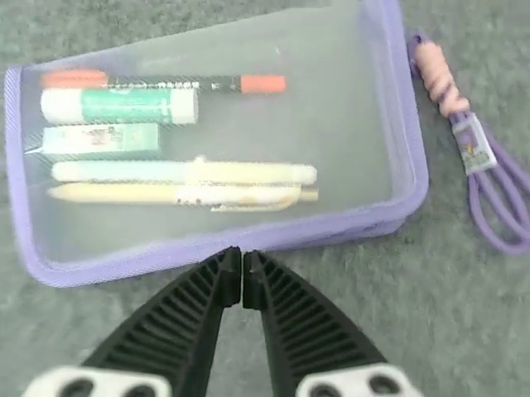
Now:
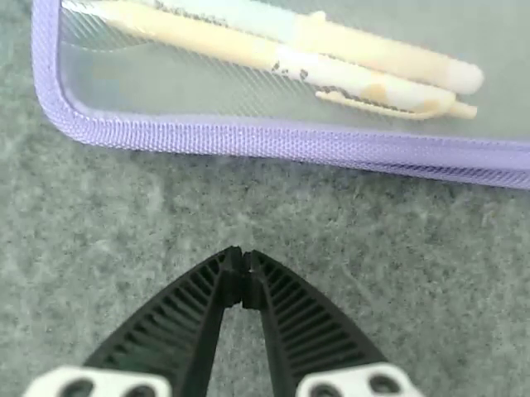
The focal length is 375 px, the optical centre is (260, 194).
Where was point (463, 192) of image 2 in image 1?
[326, 251]
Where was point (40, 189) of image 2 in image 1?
[35, 325]
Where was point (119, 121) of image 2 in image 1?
[82, 267]
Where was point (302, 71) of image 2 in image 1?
[197, 199]
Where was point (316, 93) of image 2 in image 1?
[211, 210]
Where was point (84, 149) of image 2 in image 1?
[60, 288]
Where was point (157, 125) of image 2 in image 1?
[108, 263]
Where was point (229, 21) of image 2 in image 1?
[142, 178]
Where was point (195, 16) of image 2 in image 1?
[119, 180]
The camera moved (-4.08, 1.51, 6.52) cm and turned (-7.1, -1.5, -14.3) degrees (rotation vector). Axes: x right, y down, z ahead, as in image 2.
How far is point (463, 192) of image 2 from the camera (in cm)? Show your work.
In image 1: (326, 251)
Lens distortion: small
Corrected for the turn = (326, 251) rotated by (7.1, 1.5, 14.3) degrees = (325, 220)
Parallax in x = 325 − 463 = -138 px
Pixels from centre = 325 − 260 = 65 px
Depth = (focal length × move right − pixels from centre × move ahead) ÷ parallax = (375 × (-4.08) − 65 × 6.52) ÷ (-138) = (-1530 − 423.8) ÷ (-138) = -1953.8 ÷ (-138) = 14.2 cm
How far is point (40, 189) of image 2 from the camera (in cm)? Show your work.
In image 1: (35, 325)
Lens distortion: small
Corrected for the turn = (35, 325) rotated by (7.1, 1.5, 14.3) degrees = (35, 218)
Parallax in y = 218 − 189 = 29 px
Pixels from centre = 218 − 194 = 24 px
Depth = (focal length × move down − pixels from centre × move ahead) ÷ parallax = (375 × 1.51 − 24 × 6.52) ÷ 29 = (566.25 − 156.48) ÷ 29 = 409.77 ÷ 29 = 14.1 cm
